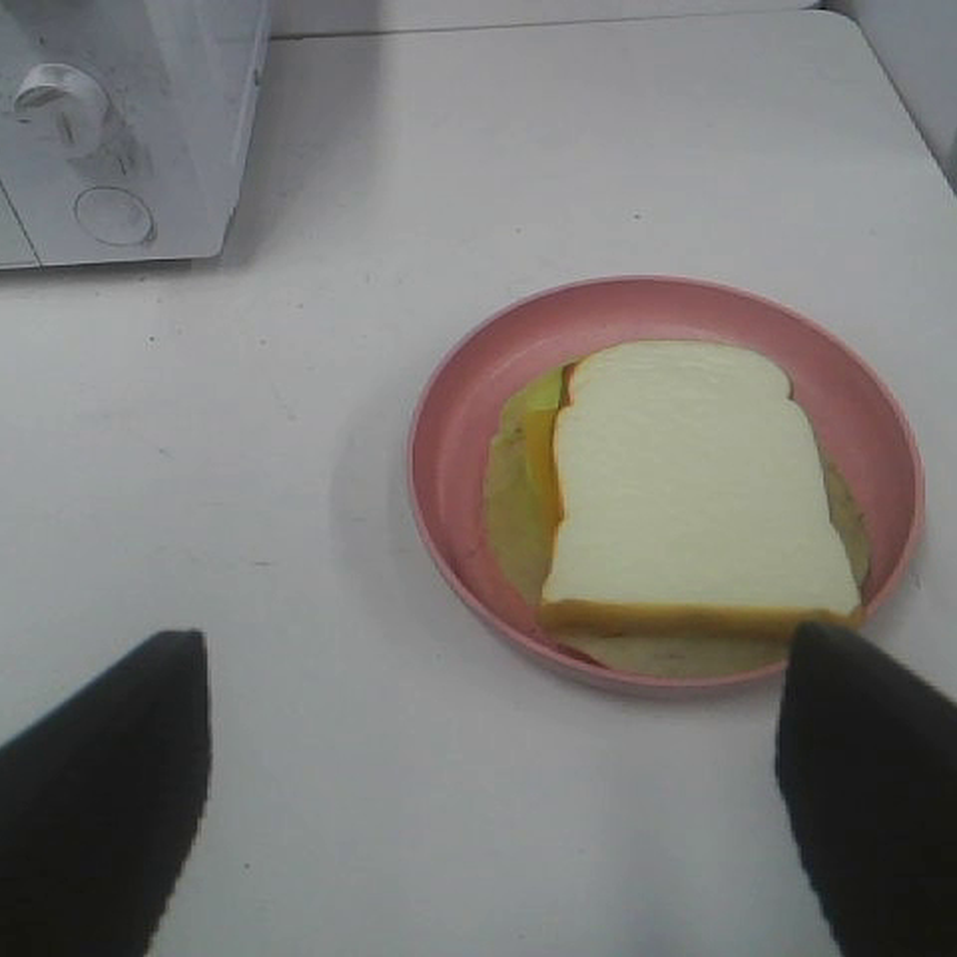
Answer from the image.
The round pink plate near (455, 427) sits 32.6 cm from the gripper's fingertips.
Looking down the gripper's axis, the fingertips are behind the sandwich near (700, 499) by 23.3 cm.
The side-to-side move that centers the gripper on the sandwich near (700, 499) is 8.1 cm to the right.
